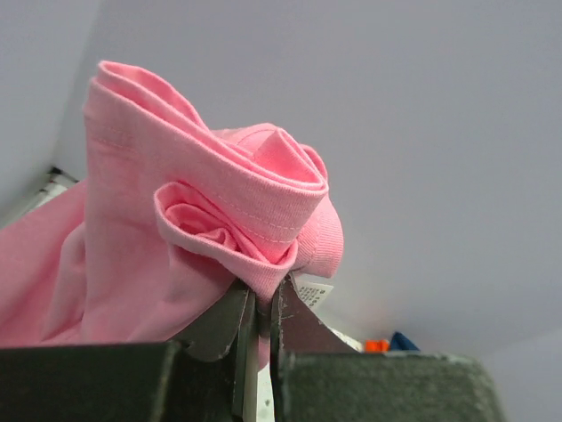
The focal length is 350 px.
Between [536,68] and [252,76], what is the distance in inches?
16.52

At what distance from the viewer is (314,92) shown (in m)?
0.554

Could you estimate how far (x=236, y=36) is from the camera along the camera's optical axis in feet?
1.696

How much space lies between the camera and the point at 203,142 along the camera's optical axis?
0.109 metres

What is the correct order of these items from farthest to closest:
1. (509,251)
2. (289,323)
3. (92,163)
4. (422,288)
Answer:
(422,288) > (509,251) > (92,163) > (289,323)

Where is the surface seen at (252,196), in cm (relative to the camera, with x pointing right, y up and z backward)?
(-0.9, 0.5, -10.7)

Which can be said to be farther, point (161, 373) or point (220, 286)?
point (220, 286)

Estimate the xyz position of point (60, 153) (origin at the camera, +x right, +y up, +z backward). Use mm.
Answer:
(-442, 115, -697)

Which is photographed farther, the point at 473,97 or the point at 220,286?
the point at 473,97

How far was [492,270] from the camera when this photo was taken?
75.2 cm

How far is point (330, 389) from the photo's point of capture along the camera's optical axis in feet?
0.100

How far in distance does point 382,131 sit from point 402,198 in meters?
0.149

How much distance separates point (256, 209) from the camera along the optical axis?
0.110 metres

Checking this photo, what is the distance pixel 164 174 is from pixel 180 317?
50 mm

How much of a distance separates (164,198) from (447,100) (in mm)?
541

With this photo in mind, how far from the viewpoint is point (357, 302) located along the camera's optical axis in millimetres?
878

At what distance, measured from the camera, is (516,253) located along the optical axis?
713 millimetres

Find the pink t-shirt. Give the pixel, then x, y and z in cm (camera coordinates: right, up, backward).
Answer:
(201, 221), at (-2.7, -0.3, -11.8)
